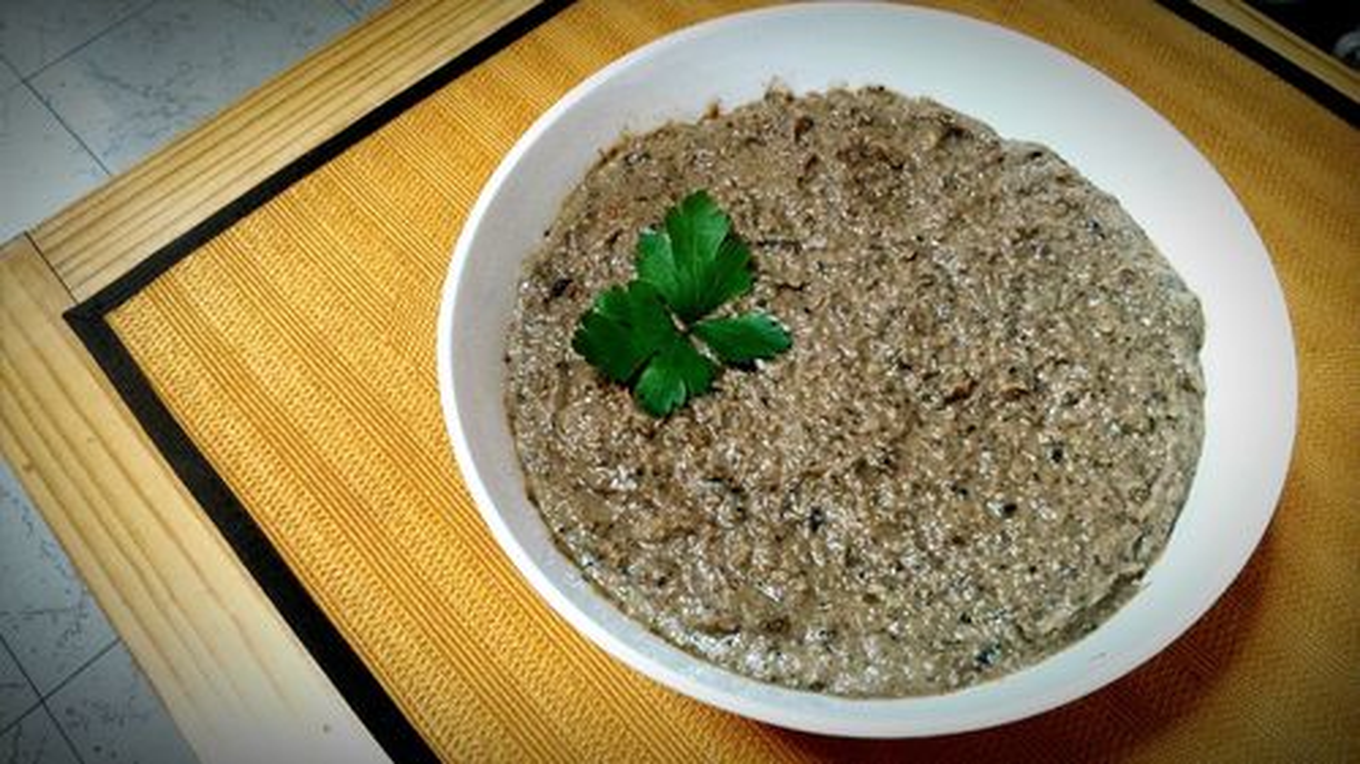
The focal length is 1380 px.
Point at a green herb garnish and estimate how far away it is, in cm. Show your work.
Pixel: (678, 311)
Endpoints: (635, 395), (730, 221)
Apparent size = sqrt((730 - 635)^2 + (395 - 221)^2) = 198 px
True size ≈ 4.9 cm
Depth = focal length * true size / apparent size = 1380 * 4.9 / 198 = 34.2 cm
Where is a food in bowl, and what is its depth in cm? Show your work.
Pixel: (877, 409)
Endpoints: (512, 382), (1198, 420)
Apparent size = sqrt((1198 - 512)^2 + (420 - 382)^2) = 687 px
True size ≈ 16.6 cm
Depth = focal length * true size / apparent size = 1380 * 16.6 / 687 = 33.3 cm
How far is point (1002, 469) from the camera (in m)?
0.326
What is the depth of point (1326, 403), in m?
0.364
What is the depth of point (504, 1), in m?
0.440
